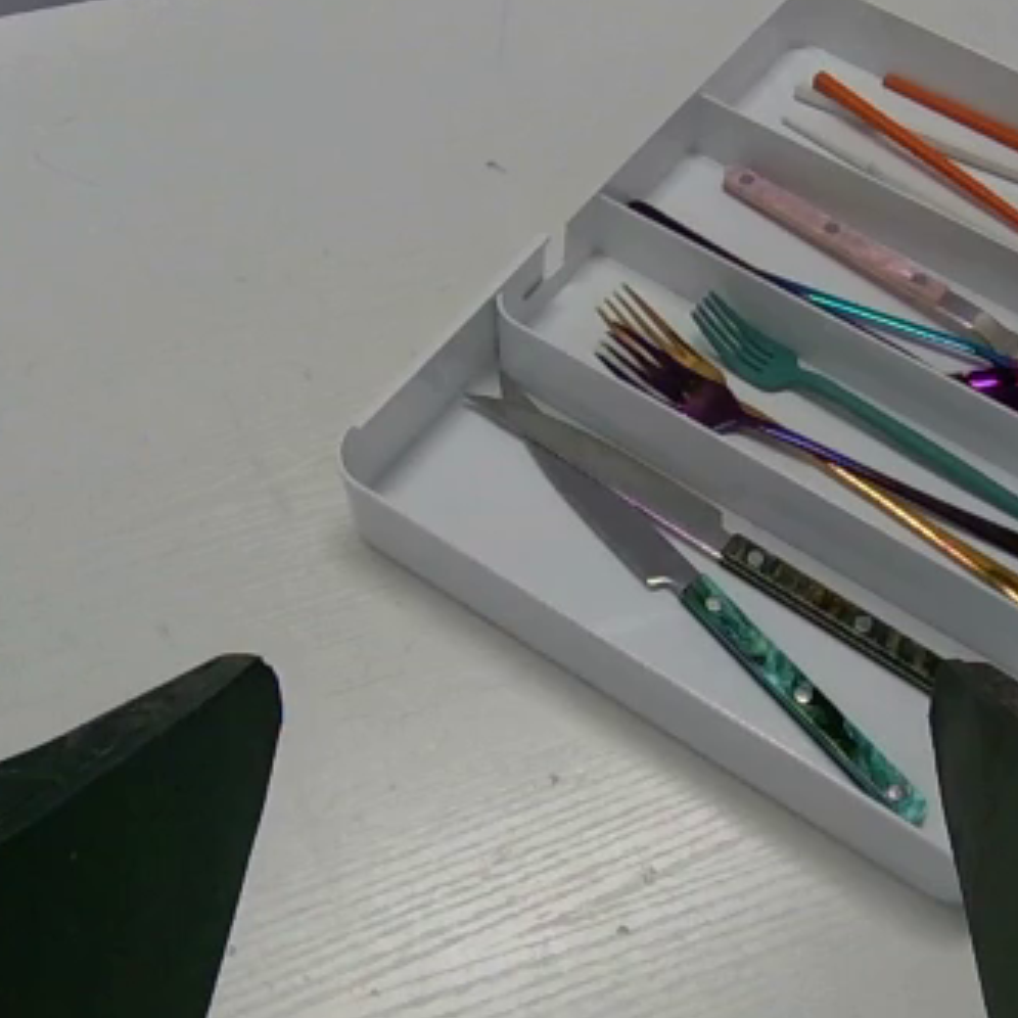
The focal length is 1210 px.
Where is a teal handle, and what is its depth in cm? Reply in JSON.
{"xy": [703, 599], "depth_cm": 44.1}
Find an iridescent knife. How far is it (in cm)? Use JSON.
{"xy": [620, 522], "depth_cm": 45.8}
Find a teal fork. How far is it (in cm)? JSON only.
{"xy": [758, 357], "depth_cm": 49.9}
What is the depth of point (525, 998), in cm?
37.6
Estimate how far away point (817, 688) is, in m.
0.43
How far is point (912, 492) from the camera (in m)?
0.47
